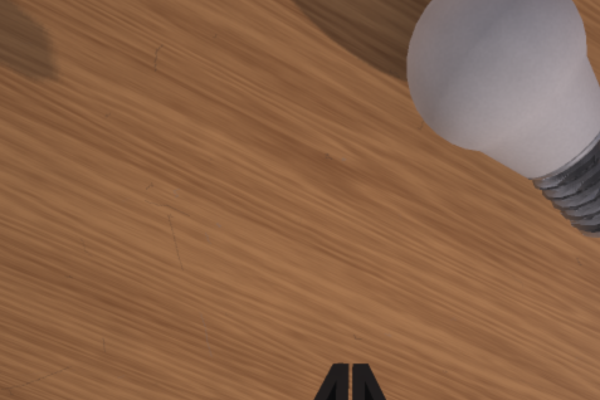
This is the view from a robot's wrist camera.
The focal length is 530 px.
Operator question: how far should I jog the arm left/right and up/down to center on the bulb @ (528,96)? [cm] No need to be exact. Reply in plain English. 4 cm right and 6 cm up, roughly.
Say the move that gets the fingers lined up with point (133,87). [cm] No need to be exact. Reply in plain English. 6 cm left and 6 cm up in the gripper's own frame.
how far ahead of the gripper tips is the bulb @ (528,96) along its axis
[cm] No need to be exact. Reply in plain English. About 2 cm along the axis.
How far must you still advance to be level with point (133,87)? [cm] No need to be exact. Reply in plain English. Close to 6 cm.
